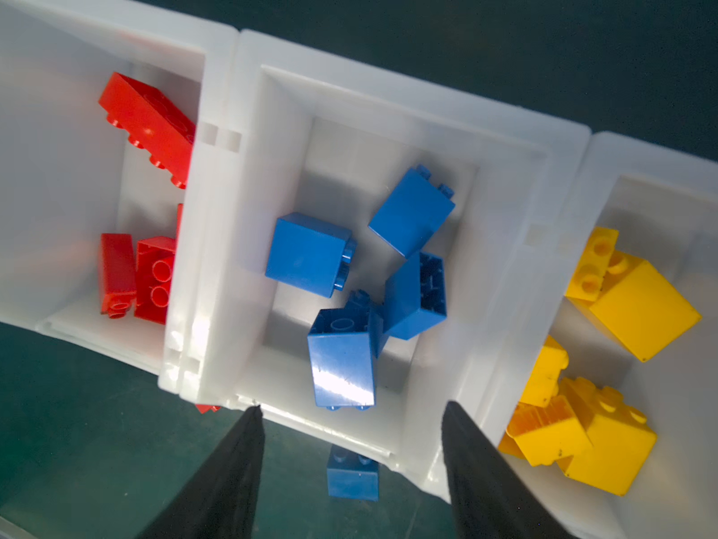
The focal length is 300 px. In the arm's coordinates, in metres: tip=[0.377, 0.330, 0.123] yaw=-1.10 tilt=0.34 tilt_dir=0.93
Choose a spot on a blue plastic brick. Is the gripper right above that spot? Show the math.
Blue plastic brick: pixel (411, 216)
Spot straight below the gripper: (358, 344)
Gap right in the picture ≈ 0.025 m
Gap up in the picture ≈ 0.058 m
Picture right, in the arm's axes = (cos(yaw), sin(yaw)) = (cos(-1.10), sin(-1.10)) = (0.454, -0.891)
Picture up, in the arm's axes = (-sin(yaw), cos(yaw)) = (0.891, 0.454)
Move = gap right × picture right + gap up × picture up = 0.025 × (0.454, -0.891) + 0.058 × (0.891, 0.454) = (0.063, 0.004) m
New position = tip + move = (0.377, 0.330) + (0.063, 0.004) = (0.440, 0.334) m
Length of the move = √(0.063² + 0.004²) = 0.063 m
Lined up (within 0.02 m)? 0.063 ≥ 0.02, so no
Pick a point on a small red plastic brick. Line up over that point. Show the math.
Small red plastic brick: pixel (118, 290)
Spot straight below the gripper: (358, 344)
Gap right in the picture ≈ -0.143 m
Gap up in the picture ≈ 0.018 m
Picture right, in the arm's axes = (cos(yaw), sin(yaw)) = (cos(-1.10), sin(-1.10)) = (0.454, -0.891)
Picture up, in the arm's axes = (-sin(yaw), cos(yaw)) = (0.891, 0.454)
Move = gap right × picture right + gap up × picture up = -0.143 × (0.454, -0.891) + 0.018 × (0.891, 0.454) = (-0.049, 0.136) m
New position = tip + move = (0.377, 0.330) + (-0.049, 0.136) = (0.328, 0.466) m
Length of the move = √((-0.049)² + 0.136²) = 0.145 m
Already lined up (within 0.02 m)? 0.145 ≥ 0.02, so no
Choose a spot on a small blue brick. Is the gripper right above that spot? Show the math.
Small blue brick: pixel (351, 470)
Spot straight below the gripper: (358, 344)
Gap right in the picture ≈ -0.006 m
Gap up in the picture ≈ -0.088 m
Picture right, in the arm's axes = (cos(yaw), sin(yaw)) = (cos(-1.10), sin(-1.10)) = (0.454, -0.891)
Picture up, in the arm's axes = (-sin(yaw), cos(yaw)) = (0.891, 0.454)
Move = gap right × picture right + gap up × picture up = -0.006 × (0.454, -0.891) + (-0.088) × (0.891, 0.454) = (-0.081, -0.035) m
New position = tip + move = (0.377, 0.330) + (-0.081, -0.035) = (0.296, 0.295) m
Length of the move = √((-0.081)² + (-0.035)²) = 0.088 m
Lined up (within 0.02 m)? 0.088 ≥ 0.02, so no
